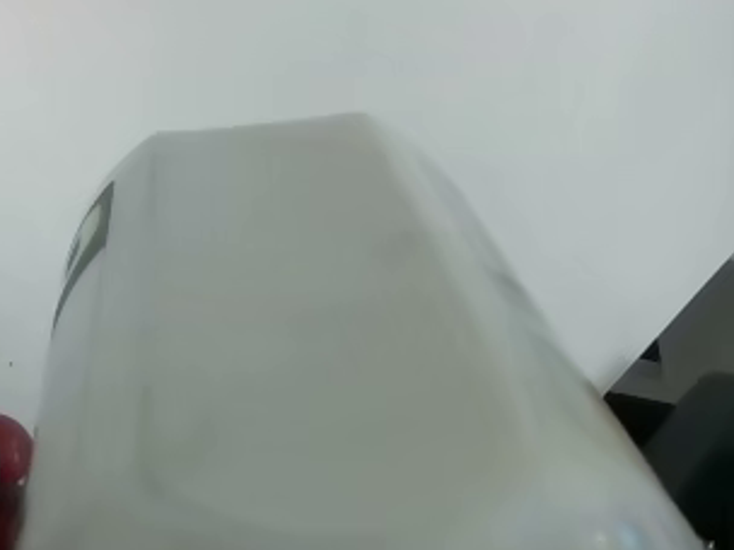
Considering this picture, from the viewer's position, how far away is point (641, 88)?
0.580 metres

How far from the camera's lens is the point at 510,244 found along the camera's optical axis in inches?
20.64

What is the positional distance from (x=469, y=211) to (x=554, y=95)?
0.064m

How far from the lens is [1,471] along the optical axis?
32.9 cm

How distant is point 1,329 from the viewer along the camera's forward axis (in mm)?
363

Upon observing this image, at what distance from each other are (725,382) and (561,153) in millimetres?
108

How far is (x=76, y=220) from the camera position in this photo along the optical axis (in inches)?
14.87

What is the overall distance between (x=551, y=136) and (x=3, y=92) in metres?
0.238

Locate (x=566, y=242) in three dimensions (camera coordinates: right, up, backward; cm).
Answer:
(7.4, 1.2, -55.2)

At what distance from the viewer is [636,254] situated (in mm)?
592

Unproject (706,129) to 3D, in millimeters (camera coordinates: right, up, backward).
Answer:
(141, 60, -623)

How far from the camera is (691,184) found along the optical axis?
0.620 m

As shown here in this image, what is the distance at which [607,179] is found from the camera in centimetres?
56.9

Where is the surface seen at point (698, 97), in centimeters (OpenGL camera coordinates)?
(13.6, 7.2, -61.7)

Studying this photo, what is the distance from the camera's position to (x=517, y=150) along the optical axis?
1.714 feet
